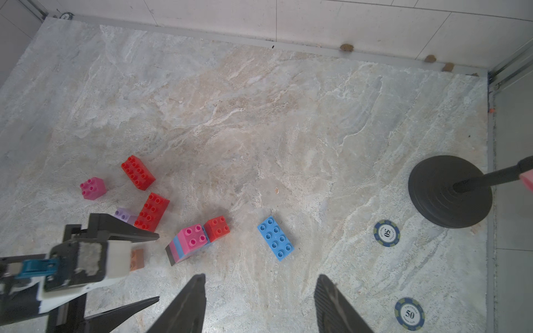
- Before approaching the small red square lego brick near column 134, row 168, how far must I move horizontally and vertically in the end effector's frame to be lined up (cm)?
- In the gripper's frame, pointing the fingers straight at the small red square lego brick near column 134, row 168 calls for a shift of 25.2 centimeters left and 6.6 centimeters down.
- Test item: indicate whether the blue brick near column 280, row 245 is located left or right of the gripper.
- Compared with the jaws, the blue brick near column 280, row 245 is off to the right.
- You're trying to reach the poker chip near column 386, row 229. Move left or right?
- In this image, the poker chip near column 386, row 229 sits on the gripper's right.
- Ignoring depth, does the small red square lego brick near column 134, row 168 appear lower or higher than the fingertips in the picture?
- In the picture, the small red square lego brick near column 134, row 168 appears higher than the fingertips.
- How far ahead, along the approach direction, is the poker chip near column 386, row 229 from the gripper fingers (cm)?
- For the fingertips to be even with the poker chip near column 386, row 229, the arm must advance 18.2 centimeters.
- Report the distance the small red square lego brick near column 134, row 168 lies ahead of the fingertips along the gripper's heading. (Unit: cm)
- The approach-axis offset between the TCP and the small red square lego brick near column 134, row 168 is 27.9 centimeters.
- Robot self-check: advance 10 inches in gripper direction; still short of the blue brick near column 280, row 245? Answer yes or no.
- No
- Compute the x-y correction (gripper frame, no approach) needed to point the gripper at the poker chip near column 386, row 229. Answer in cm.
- To center the poker chip near column 386, row 229 on the tool axis, the gripper moves 21.2 centimeters right and 12.6 centimeters down.
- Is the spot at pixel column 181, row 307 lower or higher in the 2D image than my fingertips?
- In the 2D image, the spot at pixel column 181, row 307 appears lower than the fingertips.
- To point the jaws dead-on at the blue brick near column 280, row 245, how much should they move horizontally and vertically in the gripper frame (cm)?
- Aligning the claw with the blue brick near column 280, row 245 in gripper coordinates takes 3.4 centimeters right and 14.5 centimeters down.
